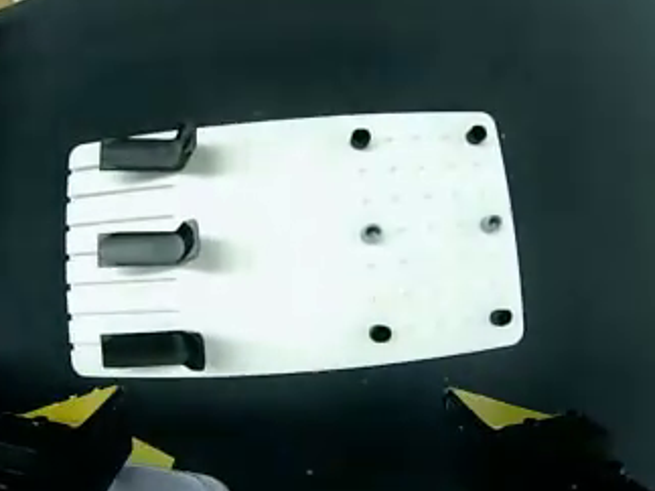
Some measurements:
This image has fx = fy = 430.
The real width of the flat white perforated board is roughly 16.0 cm.
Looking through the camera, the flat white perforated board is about 26.0 cm away.
